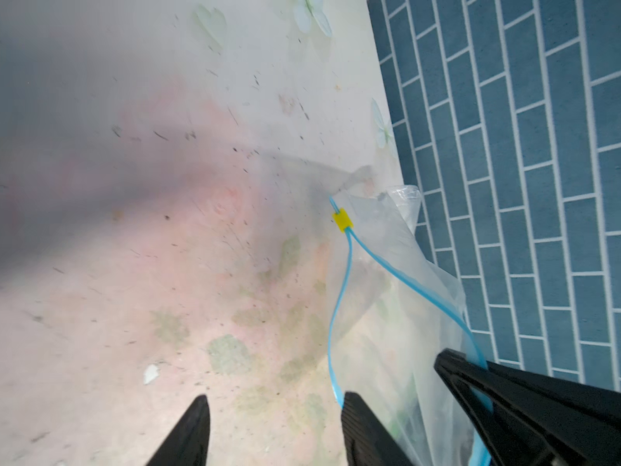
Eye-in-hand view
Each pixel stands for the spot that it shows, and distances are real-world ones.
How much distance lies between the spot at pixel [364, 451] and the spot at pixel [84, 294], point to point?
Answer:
0.174 m
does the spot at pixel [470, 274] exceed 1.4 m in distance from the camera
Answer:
nope
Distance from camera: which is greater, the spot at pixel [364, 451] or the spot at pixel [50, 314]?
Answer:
the spot at pixel [50, 314]
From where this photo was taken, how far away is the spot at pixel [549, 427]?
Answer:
0.131 m
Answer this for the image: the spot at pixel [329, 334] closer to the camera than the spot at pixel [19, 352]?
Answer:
nope
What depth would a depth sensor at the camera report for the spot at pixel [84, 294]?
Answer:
0.144 m
